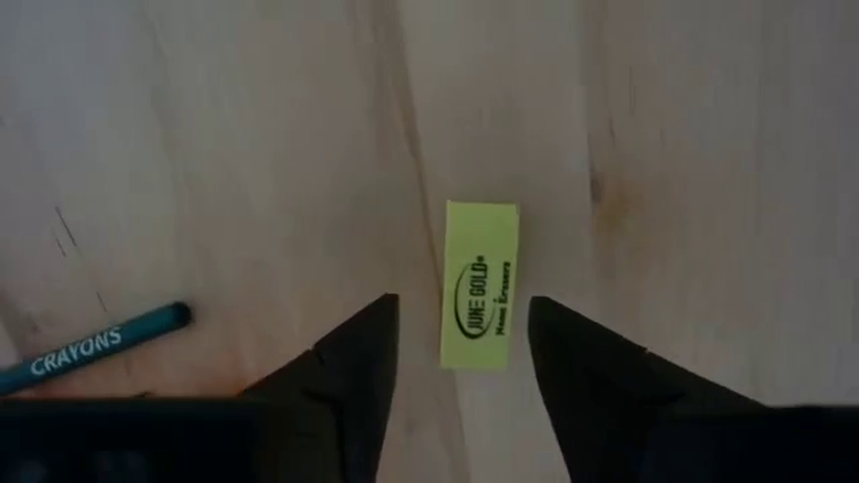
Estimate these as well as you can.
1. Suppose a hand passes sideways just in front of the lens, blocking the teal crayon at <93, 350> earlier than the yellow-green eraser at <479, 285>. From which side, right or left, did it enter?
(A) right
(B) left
(B) left
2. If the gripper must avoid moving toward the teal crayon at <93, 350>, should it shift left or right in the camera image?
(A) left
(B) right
(B) right
